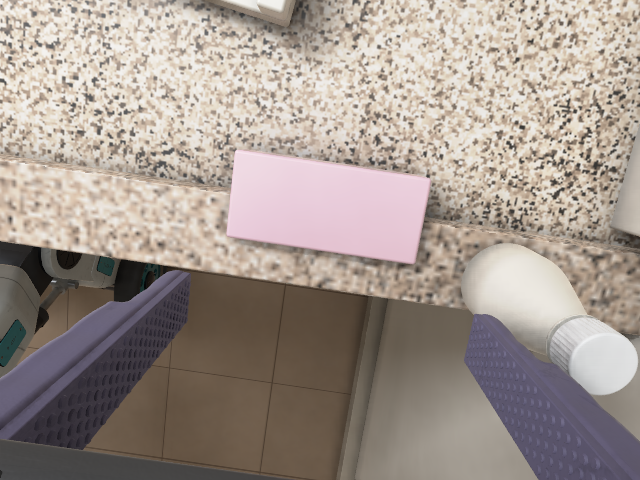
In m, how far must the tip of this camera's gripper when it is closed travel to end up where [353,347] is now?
1.097

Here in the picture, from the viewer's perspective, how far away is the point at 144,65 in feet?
0.865

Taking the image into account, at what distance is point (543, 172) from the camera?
27.1 centimetres

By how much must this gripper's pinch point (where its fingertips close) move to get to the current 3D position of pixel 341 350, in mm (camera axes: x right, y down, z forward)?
(57, 277, 1063)

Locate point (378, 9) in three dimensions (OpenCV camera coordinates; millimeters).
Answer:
(33, -131, 254)

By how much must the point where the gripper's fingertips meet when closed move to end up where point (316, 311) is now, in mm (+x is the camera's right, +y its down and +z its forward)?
(-14, 163, 1040)

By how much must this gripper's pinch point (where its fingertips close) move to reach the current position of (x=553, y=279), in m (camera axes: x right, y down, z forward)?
(0.107, -0.017, 0.008)

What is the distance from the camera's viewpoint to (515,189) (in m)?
0.273

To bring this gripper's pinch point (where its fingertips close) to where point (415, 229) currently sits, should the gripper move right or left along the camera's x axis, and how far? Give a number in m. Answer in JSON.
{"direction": "right", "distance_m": 0.049}

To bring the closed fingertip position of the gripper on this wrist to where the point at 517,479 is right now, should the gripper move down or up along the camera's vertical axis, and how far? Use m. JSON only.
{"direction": "down", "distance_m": 0.173}

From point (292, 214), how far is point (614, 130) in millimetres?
197

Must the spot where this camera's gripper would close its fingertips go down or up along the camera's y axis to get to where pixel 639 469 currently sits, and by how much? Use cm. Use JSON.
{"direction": "down", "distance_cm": 1.8}

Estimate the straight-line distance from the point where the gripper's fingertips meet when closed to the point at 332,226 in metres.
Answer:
0.064

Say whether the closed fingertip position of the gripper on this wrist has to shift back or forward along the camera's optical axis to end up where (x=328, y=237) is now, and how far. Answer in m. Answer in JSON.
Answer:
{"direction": "forward", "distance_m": 0.049}

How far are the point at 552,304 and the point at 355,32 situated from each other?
179 millimetres

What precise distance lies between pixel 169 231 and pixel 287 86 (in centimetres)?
11.0

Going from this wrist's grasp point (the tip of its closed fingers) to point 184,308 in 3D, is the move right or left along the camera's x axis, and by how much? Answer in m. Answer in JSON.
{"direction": "left", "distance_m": 0.064}

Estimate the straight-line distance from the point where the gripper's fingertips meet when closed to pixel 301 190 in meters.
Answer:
0.078

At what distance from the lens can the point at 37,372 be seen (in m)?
0.109

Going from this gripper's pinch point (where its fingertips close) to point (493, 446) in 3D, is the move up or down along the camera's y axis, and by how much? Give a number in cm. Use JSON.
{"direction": "down", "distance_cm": 16.9}
